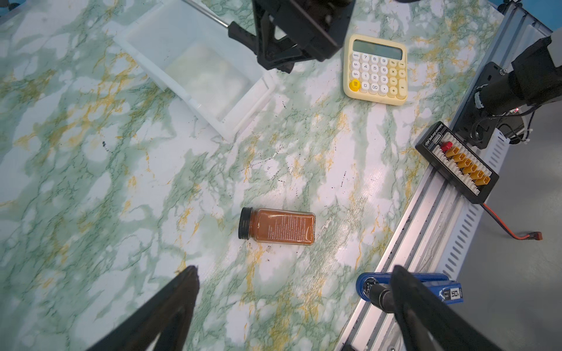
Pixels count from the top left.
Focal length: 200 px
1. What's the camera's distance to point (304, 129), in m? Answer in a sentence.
Point (304, 129) appears at a camera distance of 0.352 metres.
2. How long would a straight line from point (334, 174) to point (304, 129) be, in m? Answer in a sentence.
The distance of point (334, 174) from point (304, 129) is about 0.091 metres.
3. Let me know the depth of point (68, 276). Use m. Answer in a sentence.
From where the picture was taken, point (68, 276) is about 0.262 metres away.
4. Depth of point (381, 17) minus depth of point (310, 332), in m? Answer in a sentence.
Subtracting the depth of point (310, 332) from that of point (381, 17) gives 0.141 metres.
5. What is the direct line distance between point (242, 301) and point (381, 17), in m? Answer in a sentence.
The vector from point (242, 301) to point (381, 17) has a length of 0.574 metres.
